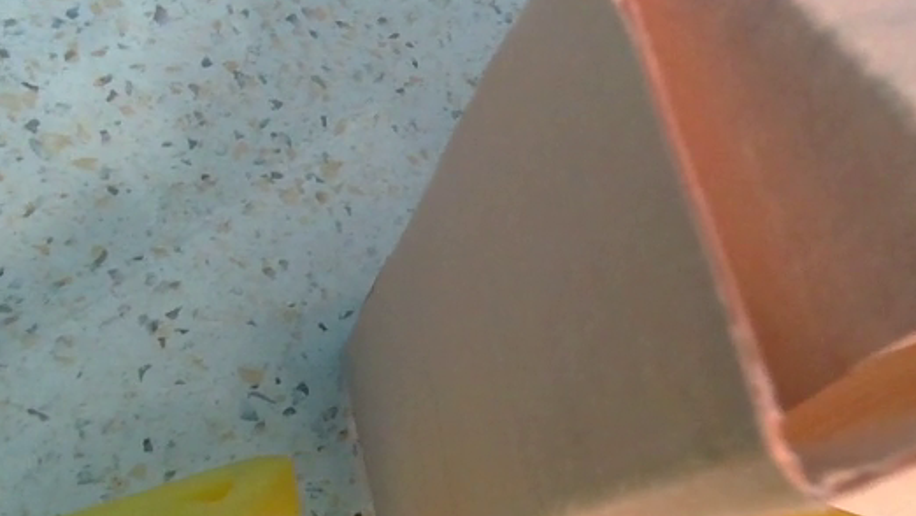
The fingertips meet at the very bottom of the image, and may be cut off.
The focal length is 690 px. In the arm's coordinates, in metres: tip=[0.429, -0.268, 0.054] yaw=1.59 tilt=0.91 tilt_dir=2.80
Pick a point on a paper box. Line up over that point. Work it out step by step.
Paper box: pixel (727, 169)
Spot straight below the gripper: (465, 494)
Gap right in the picture ≈ -0.006 m, ignoring height (the point only appears right of the landing spot because of the viewpoint)
Gap up in the picture ≈ 0.021 m
Picture right, in the arm's axes = (cos(yaw), sin(yaw)) = (cos(1.59), sin(1.59)) = (-0.019, 1.000)
Picture up, in the arm's axes = (-sin(yaw), cos(yaw)) = (-1.000, -0.019)
Move = gap right * picture right + gap up * picture up = -0.006 * (-0.019, 1.000) + 0.021 * (-1.000, -0.019) = (-0.021, -0.006) m
Target = tip + move = (0.429, -0.268) + (-0.021, -0.006) = (0.408, -0.274) m
Length of the move = sqrt((-0.021)^2 + (-0.006)^2) = 0.022 m
Lined up to begin with (within 0.02 m)? 0.022 >= 0.02, so no
